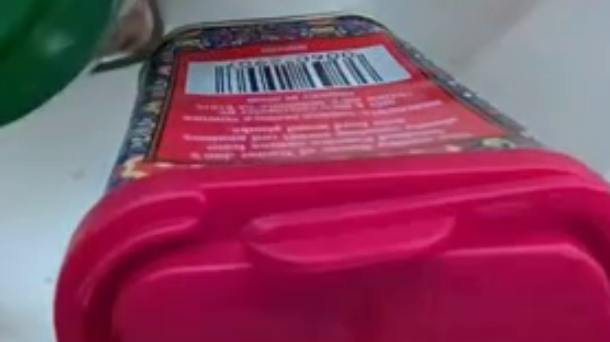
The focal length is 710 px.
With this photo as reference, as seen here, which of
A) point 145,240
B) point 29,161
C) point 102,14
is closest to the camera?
point 145,240

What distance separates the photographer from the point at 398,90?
0.083 m

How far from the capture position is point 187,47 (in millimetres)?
118

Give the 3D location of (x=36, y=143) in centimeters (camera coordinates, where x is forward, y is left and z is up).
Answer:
(18.2, 6.9, 0.7)

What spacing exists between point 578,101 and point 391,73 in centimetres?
12.3

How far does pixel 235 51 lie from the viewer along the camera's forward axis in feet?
0.366

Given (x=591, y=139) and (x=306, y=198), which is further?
(x=591, y=139)

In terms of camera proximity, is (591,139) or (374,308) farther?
(591,139)

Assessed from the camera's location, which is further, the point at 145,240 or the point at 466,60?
the point at 466,60

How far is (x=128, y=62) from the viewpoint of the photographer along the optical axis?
17.6cm

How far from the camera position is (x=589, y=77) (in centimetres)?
19.7

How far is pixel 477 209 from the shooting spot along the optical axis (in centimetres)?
5.6

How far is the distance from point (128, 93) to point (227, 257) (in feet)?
0.436

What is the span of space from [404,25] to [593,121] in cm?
5.8

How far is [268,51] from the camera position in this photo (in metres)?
0.110

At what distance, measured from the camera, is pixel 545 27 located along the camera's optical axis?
19.7 centimetres

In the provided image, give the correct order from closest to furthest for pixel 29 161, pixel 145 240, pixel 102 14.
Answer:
pixel 145 240 < pixel 102 14 < pixel 29 161

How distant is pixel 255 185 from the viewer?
0.057 meters

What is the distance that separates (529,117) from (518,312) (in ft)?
0.493

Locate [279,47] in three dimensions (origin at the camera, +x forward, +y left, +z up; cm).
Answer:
(11.2, 0.4, 1.9)

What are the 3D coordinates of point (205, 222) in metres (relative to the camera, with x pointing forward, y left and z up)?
(0.056, 0.008, -0.004)

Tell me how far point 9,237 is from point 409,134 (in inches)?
5.93

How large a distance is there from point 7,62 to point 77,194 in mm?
120
